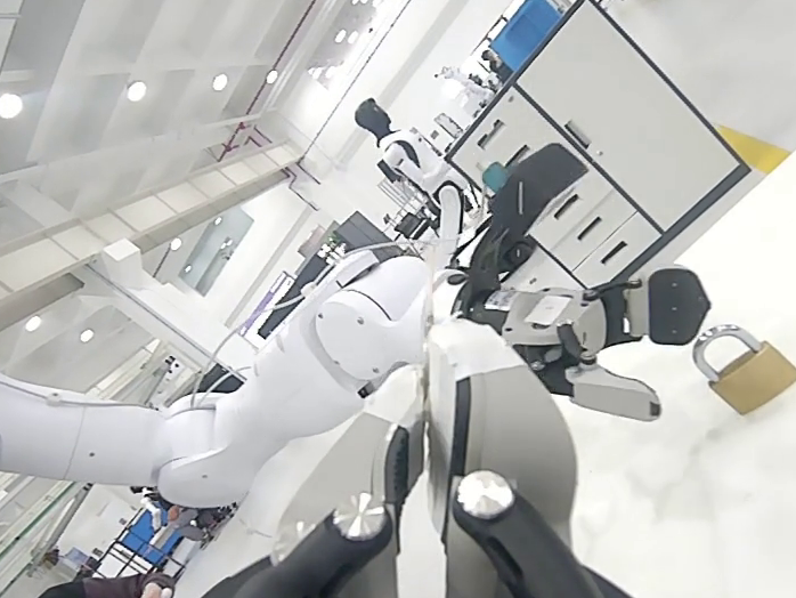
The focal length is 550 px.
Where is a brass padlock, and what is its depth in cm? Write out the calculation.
Position in the image: (758, 376)
Edge pixels: (716, 392), (763, 342)
Size in the image = sqrt((763 - 716)**2 + (392 - 342)**2) = 69 px
True size ~ 4.0 cm
Distance = focal length * true size / size in the image = 550 * 4.0 / 69 = 31.9 cm
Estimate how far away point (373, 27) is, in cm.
524.9
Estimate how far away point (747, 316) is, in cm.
41.1
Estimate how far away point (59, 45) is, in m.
3.298
